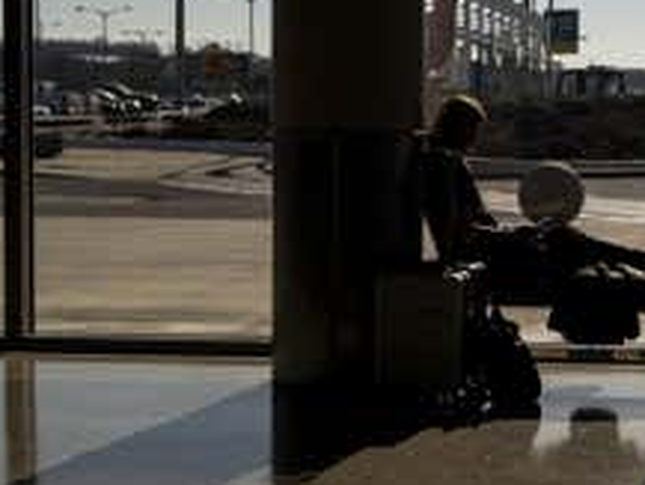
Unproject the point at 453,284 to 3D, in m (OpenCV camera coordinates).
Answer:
(0.64, 0.21, 8.70)

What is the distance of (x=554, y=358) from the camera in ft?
34.7

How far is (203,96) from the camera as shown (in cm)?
4764

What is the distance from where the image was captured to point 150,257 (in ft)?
58.2

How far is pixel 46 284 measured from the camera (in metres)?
15.8

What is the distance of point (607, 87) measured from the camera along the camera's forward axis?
3006 centimetres

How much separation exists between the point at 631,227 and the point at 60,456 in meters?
13.4

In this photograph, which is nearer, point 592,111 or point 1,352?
point 1,352

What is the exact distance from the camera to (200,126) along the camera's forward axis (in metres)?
40.3

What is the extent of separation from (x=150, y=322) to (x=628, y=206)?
11846 mm

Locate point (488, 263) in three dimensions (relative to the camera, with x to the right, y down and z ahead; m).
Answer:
(0.87, 0.11, 9.26)

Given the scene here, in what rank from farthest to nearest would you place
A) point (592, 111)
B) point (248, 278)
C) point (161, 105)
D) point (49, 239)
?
point (161, 105), point (592, 111), point (49, 239), point (248, 278)

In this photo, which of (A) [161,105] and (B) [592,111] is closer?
(B) [592,111]

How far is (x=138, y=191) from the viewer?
90.2ft

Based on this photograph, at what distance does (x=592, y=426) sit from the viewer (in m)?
8.46

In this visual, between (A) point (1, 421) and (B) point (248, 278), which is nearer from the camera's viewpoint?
(A) point (1, 421)

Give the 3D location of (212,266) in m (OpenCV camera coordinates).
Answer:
(-1.01, 0.22, 16.70)

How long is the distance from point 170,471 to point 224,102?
113ft

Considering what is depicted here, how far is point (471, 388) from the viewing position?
8.81 m

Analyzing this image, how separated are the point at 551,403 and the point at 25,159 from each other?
389cm

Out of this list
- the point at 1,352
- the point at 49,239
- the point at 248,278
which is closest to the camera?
the point at 1,352

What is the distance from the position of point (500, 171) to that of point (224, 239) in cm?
1024

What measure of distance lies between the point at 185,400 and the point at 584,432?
224 cm
